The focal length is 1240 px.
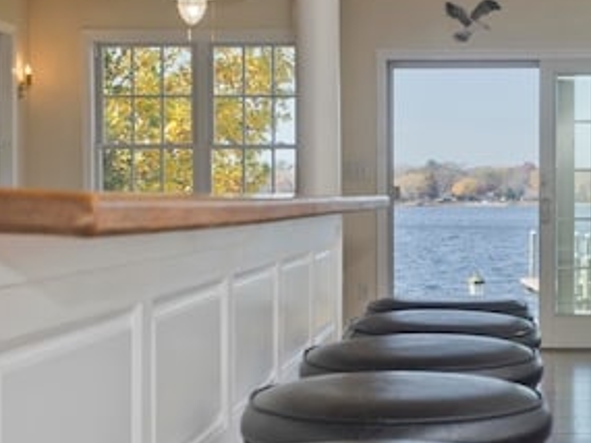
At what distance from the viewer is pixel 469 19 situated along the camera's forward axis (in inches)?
315

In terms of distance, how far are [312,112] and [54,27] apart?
4151mm

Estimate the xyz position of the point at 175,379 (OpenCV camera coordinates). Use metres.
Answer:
(-0.16, 0.21, 1.64)

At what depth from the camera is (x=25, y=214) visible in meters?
0.90

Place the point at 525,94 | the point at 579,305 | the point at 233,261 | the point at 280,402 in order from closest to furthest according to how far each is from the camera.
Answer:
the point at 280,402
the point at 233,261
the point at 579,305
the point at 525,94

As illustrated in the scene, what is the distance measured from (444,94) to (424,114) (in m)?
0.31

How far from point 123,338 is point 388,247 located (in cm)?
676

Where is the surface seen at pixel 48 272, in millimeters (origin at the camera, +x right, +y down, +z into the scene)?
(-212, 44, 1095)

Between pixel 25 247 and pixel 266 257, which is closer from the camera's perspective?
pixel 25 247

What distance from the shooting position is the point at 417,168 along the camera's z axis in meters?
13.6

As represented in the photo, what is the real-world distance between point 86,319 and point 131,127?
727 cm

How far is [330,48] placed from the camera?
15.4 feet

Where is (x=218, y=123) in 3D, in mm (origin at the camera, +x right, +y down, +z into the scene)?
(-506, -655, 8335)

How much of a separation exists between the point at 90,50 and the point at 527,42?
289 centimetres

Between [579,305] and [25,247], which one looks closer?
[25,247]

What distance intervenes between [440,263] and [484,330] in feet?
39.0

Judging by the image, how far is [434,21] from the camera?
8068 mm

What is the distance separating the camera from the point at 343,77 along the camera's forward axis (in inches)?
319

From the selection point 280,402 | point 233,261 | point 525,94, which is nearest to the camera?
point 280,402

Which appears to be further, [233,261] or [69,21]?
[69,21]

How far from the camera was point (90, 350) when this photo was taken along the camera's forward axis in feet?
4.12

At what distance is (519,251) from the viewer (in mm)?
15029

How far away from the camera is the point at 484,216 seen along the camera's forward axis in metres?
16.0
